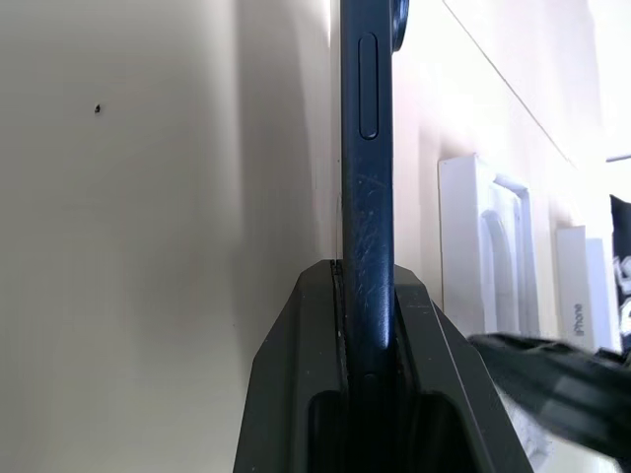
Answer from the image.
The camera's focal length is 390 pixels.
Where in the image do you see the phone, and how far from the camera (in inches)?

[368, 148], 3 inches

